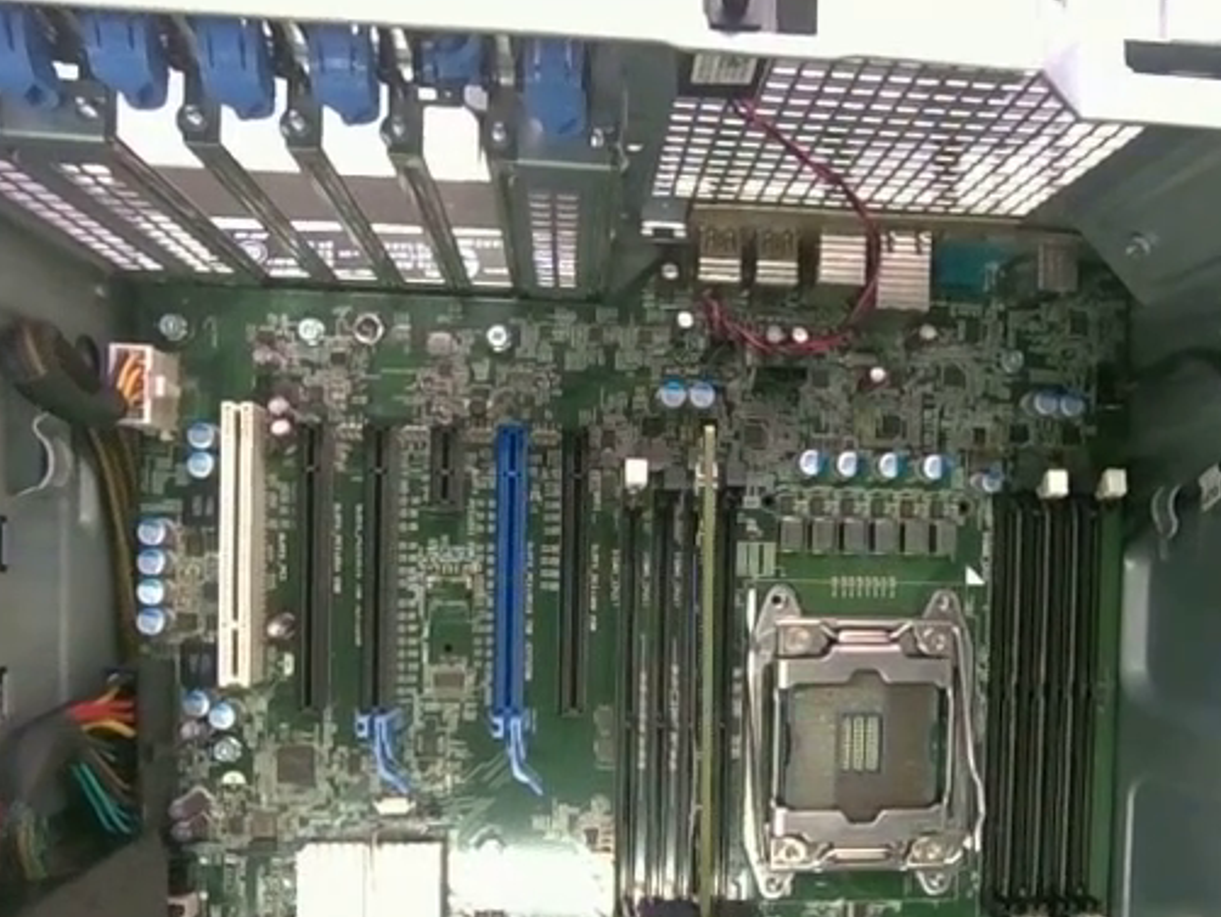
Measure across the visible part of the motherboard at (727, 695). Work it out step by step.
Physical size: about 30.3 cm
Edges: (180, 706), (1112, 688)
Apparent size = sqrt((1112 - 180)^2 + (706 - 688)^2) = 932 px
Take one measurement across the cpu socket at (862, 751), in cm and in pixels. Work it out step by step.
Physical size: about 8.3 cm
Edges: (862, 619), (862, 869)
Apparent size = 869 - 619 = 250 px
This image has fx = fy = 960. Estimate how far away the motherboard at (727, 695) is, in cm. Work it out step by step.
Distance from the camera = focal length * physical size / apparent size = 960 * 30.3 / 932 = 31.2 cm
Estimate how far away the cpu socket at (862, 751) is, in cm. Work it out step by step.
Distance from the camera = focal length * physical size / apparent size = 960 * 8.3 / 250 = 31.9 cm
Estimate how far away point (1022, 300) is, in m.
0.312
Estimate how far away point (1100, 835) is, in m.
0.327
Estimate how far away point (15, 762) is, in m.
0.233
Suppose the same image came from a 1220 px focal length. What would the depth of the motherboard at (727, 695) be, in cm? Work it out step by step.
Distance from the camera = focal length * physical size / apparent size = 1220 * 30.3 / 932 = 39.7 cm
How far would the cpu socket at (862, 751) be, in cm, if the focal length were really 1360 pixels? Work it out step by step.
Distance from the camera = focal length * physical size / apparent size = 1360 * 8.3 / 250 = 45.2 cm
